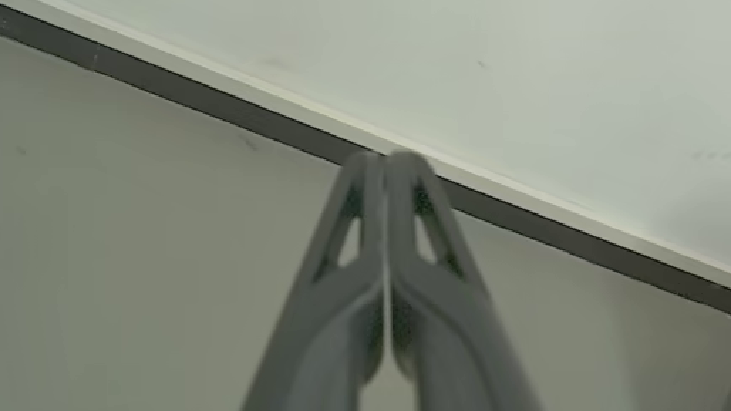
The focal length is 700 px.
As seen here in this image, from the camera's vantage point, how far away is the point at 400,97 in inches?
29.11

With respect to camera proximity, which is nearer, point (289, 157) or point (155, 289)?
point (155, 289)

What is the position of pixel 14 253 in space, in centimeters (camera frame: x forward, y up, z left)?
(58.4, -3.9, 29.1)

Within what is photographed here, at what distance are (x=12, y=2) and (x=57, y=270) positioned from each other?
0.970 feet

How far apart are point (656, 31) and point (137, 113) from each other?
536 millimetres

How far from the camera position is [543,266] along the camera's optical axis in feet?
2.754

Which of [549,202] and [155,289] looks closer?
[155,289]

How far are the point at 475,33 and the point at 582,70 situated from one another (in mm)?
117

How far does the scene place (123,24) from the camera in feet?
2.317

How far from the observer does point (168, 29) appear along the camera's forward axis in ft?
2.316

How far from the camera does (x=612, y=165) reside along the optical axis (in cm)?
77.7

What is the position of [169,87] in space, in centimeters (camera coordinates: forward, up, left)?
(75.0, 13.0, 21.3)

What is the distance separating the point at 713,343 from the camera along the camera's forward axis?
0.869m

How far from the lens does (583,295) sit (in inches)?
33.02

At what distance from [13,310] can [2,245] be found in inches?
2.47

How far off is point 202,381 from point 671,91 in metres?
0.530

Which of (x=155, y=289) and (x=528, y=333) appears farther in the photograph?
(x=528, y=333)

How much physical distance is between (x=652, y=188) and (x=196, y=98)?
0.524 metres

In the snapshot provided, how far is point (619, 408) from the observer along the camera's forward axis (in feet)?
2.437

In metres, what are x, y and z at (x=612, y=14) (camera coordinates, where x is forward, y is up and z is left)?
(0.649, 0.183, -0.238)

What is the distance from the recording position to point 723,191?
788 millimetres
